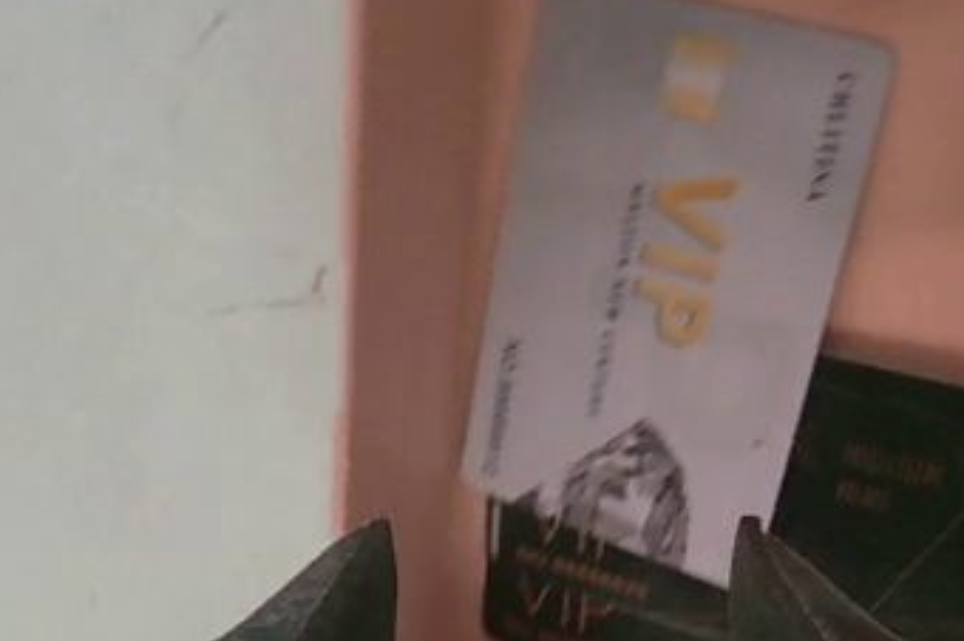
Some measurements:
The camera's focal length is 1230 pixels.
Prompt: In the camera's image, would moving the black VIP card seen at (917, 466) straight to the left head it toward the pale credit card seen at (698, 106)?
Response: Yes

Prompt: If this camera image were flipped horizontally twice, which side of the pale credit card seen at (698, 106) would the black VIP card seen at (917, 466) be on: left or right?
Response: Right

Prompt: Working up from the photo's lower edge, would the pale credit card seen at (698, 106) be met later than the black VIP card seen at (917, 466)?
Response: Yes

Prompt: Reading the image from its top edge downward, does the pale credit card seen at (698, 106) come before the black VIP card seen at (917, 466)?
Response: Yes

